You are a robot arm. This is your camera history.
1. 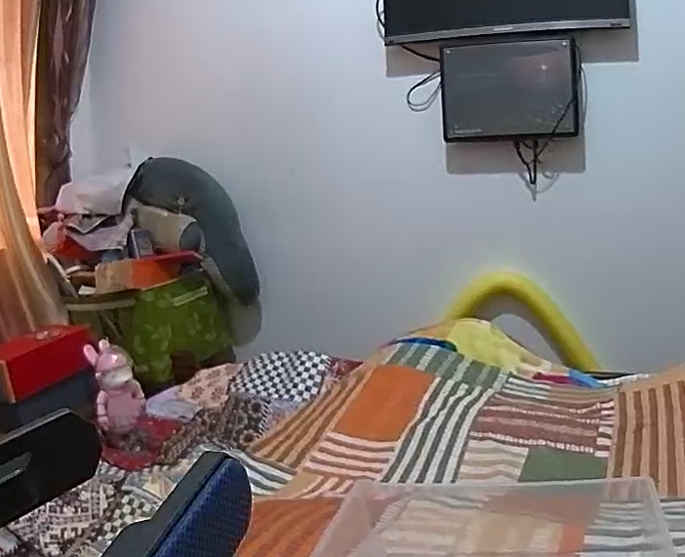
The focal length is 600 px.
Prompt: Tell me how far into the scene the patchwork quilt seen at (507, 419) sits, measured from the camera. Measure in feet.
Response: 2.7

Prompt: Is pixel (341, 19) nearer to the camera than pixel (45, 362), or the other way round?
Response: pixel (45, 362)

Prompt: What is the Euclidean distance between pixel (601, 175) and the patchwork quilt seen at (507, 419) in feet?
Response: 3.4

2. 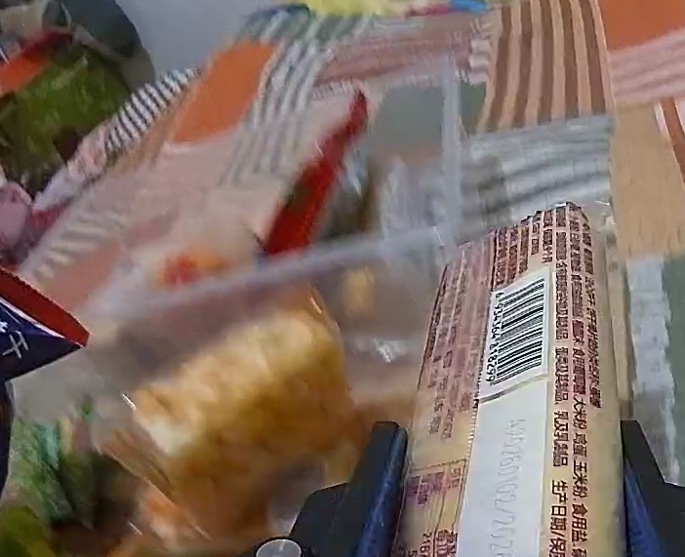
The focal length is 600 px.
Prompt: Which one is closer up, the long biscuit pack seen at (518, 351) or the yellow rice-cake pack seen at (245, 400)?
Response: long biscuit pack

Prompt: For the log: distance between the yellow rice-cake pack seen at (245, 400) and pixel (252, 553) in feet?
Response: 0.3

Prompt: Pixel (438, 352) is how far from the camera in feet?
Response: 0.4

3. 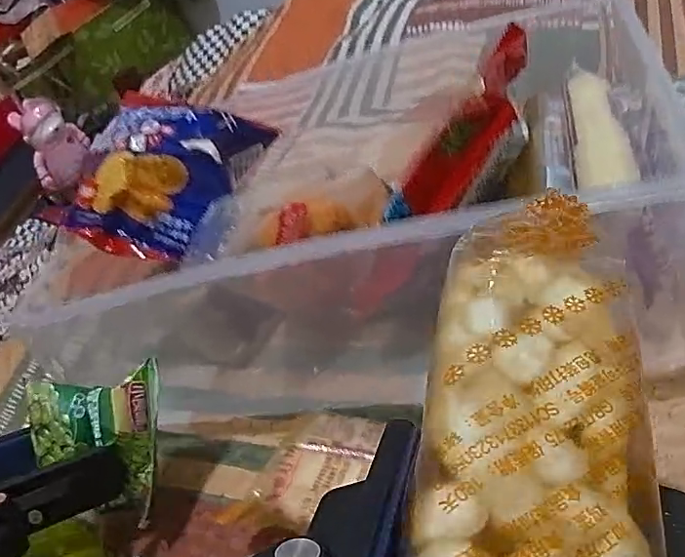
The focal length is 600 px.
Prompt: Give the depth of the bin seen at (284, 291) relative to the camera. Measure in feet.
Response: 0.6

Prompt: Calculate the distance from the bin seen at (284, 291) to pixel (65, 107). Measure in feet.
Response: 5.8

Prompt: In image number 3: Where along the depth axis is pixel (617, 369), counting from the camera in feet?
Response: 0.3

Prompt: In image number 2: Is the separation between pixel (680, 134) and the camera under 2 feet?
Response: yep

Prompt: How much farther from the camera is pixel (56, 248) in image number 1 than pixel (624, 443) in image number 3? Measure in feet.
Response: 6.3

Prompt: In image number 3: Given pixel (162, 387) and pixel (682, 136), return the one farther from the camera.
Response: pixel (162, 387)

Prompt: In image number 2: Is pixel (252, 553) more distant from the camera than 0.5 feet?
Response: nope

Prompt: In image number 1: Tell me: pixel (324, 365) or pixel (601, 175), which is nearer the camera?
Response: pixel (324, 365)

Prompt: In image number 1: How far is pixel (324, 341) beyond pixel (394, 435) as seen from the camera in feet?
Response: 4.0

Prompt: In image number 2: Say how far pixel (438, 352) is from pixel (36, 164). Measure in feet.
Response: 5.9

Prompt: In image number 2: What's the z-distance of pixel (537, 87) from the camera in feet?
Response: 1.8

